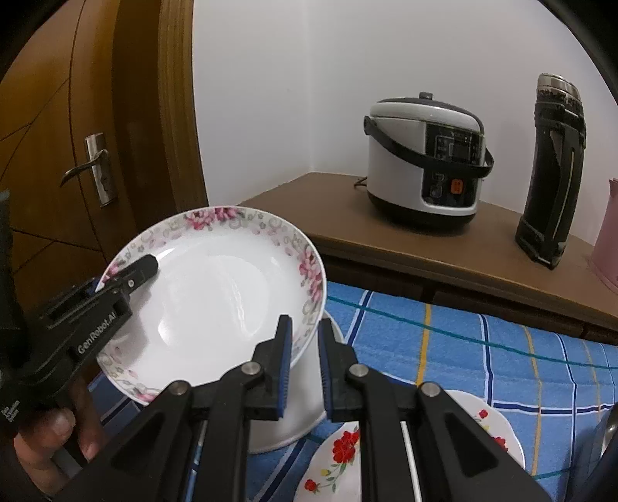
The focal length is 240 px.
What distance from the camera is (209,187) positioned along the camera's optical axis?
14.66 inches

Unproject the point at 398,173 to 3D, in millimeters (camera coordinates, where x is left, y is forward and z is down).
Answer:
(-139, 301, -128)

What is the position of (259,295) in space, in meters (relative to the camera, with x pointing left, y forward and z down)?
(0.031, 0.167, 0.023)

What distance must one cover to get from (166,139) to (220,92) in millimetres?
141

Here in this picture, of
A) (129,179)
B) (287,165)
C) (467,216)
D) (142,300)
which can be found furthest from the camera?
(287,165)

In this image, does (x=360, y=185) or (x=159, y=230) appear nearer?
(x=159, y=230)

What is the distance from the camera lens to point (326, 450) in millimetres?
119

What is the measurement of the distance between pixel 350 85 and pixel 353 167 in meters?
0.25

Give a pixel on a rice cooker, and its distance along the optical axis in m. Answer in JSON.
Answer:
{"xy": [425, 162], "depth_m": 0.265}

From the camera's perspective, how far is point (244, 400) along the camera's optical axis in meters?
0.06

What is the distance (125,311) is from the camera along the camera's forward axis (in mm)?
106

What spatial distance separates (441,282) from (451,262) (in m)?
0.03

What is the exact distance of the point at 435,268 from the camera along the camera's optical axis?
268 millimetres

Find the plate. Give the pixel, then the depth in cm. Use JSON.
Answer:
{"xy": [216, 301], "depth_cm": 16.4}

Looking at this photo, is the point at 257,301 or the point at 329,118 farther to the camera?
the point at 329,118

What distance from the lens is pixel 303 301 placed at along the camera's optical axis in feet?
0.51

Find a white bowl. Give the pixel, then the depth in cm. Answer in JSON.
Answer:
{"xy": [305, 417], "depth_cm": 15.4}

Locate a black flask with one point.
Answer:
[552,170]

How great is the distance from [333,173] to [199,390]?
0.70 meters

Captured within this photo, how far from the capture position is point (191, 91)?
0.26m

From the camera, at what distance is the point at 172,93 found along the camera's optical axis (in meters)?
0.24

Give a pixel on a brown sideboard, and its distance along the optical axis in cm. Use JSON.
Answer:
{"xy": [386, 247], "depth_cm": 29.8}
